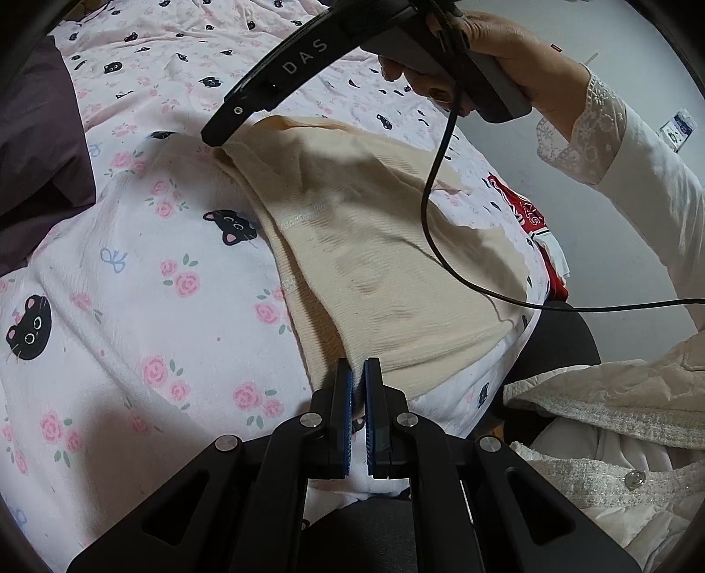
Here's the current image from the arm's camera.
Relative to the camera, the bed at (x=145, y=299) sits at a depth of 95 mm.
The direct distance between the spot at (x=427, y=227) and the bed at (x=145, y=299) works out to 211 mm.
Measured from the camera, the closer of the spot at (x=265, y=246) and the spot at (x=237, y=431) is the spot at (x=237, y=431).
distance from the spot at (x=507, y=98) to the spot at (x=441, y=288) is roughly 152 mm
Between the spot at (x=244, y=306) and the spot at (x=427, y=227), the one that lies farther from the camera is the spot at (x=427, y=227).
